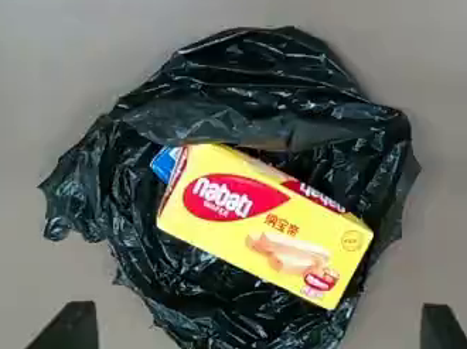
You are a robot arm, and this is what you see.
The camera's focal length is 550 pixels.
[INFO] width of the black bag in scene: 326 millimetres
